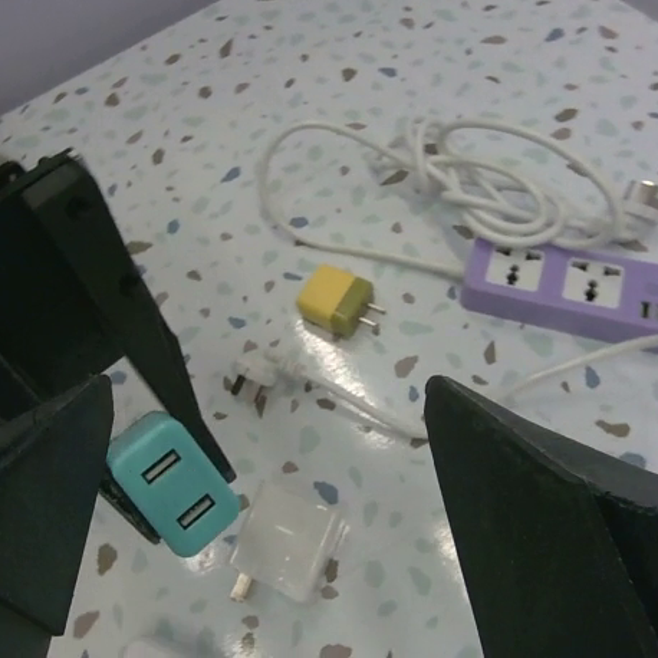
Query: Which way to the teal USB plug from the tool tip, left or right? Reply in plain English.
Result: Looks like left.
